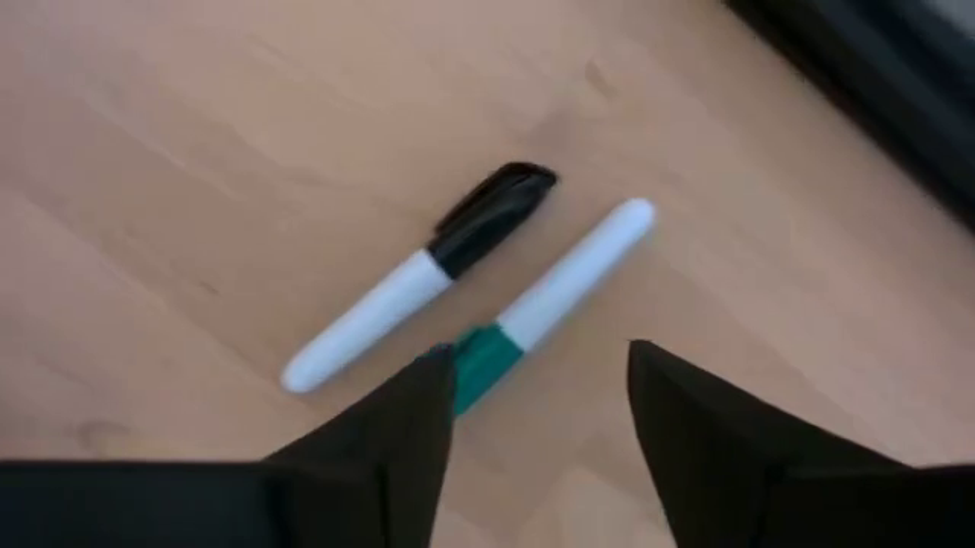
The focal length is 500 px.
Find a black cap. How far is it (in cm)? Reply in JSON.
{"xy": [495, 216], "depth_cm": 13.2}
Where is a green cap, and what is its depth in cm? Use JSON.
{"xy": [488, 363], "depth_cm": 13.5}
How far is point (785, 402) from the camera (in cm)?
14.3
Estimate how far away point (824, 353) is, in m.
0.14
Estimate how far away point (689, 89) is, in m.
0.14
